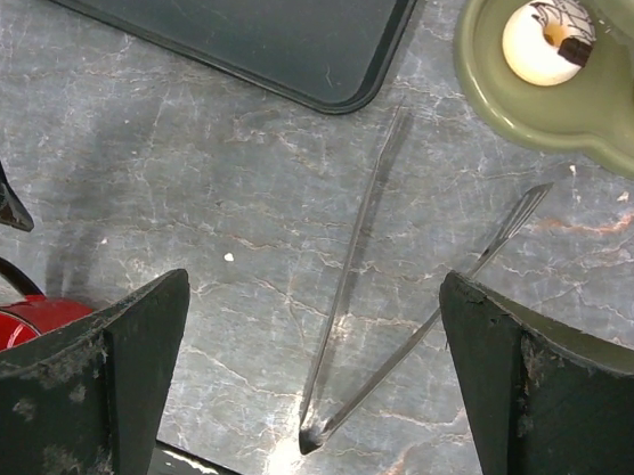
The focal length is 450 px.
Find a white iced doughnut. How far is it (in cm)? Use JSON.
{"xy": [550, 38], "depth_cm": 34.3}
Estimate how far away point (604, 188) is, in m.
0.365
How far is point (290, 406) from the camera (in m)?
0.346
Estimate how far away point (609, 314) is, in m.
0.358
